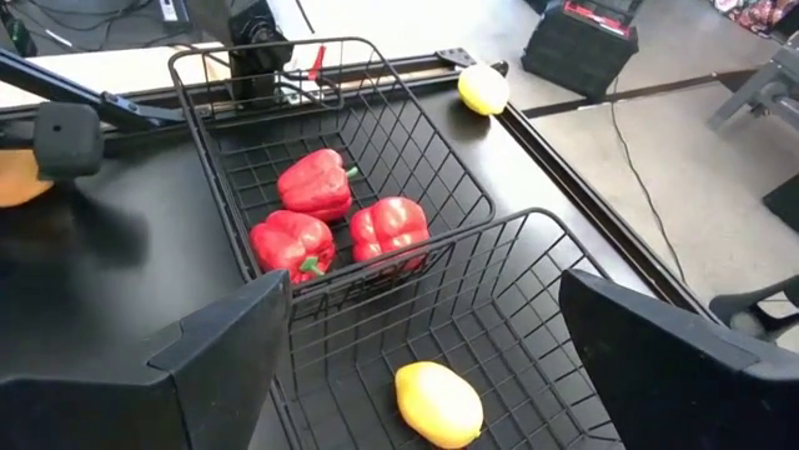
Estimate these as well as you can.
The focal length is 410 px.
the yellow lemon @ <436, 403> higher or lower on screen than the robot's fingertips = Lower.
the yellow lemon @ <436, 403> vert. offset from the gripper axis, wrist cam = 19 centimeters down.
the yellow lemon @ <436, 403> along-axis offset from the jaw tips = 16 centimeters.
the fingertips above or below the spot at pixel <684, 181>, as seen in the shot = Below.
